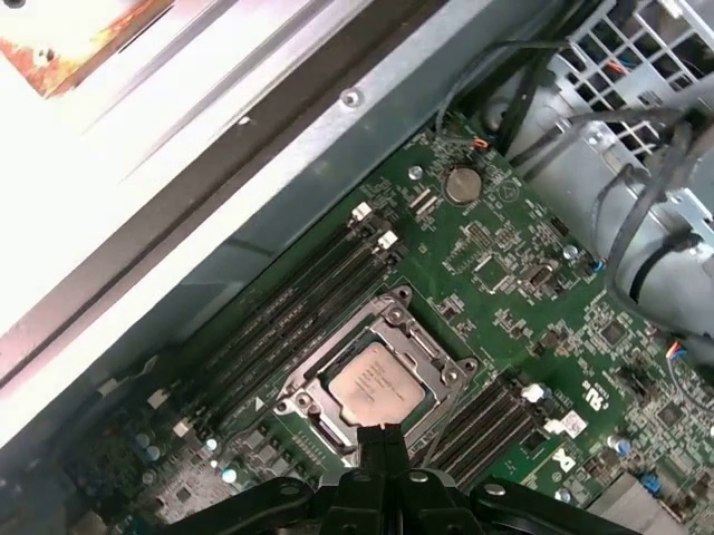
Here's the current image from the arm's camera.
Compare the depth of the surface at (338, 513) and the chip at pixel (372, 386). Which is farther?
the chip at pixel (372, 386)
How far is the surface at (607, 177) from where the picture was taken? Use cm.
approx. 27.1 centimetres
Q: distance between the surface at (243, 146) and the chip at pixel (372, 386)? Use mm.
approx. 173 millimetres
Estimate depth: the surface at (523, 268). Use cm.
approx. 25.5 centimetres
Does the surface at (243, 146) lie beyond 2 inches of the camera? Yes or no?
yes
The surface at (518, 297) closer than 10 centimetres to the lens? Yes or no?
no
